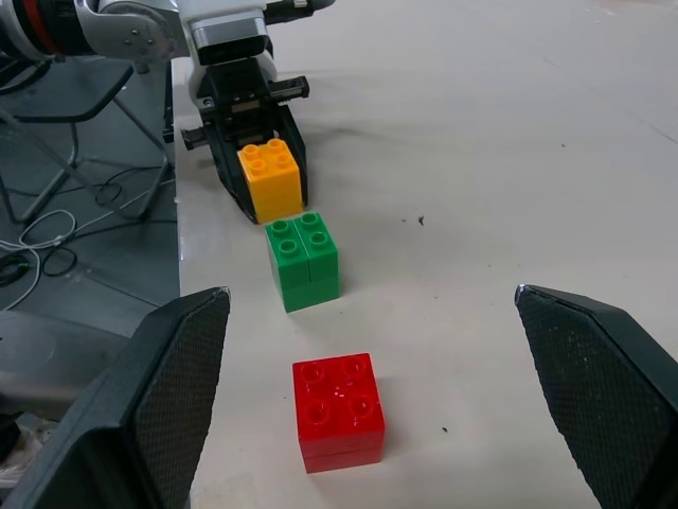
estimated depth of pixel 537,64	42.5 centimetres
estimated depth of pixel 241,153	26.0 centimetres
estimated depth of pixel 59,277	125.2 centimetres
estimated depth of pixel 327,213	27.4 centimetres
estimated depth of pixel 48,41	28.5 centimetres
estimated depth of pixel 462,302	21.9 centimetres
